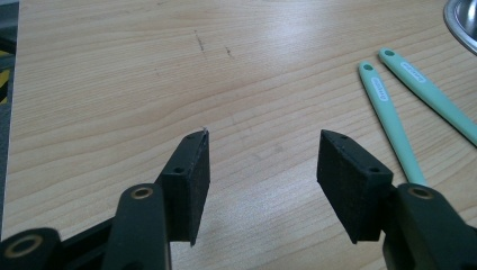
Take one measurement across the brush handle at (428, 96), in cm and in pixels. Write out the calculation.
Actual size ≈ 1.5 cm
Edge pixels: (424, 102), (437, 87)
Size in the image = sqrt((437 - 424)^2 + (102 - 87)^2) = 20 px
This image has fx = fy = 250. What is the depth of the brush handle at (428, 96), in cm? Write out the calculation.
Distance = focal length * actual size / size in the image = 250 * 1.5 / 20 = 18.8 cm
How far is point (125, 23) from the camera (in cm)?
23.2
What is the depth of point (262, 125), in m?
0.18
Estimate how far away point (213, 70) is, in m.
0.20
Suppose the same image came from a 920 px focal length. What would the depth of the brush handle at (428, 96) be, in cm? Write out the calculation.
Distance = focal length * actual size / size in the image = 920 * 1.5 / 20 = 69.0 cm
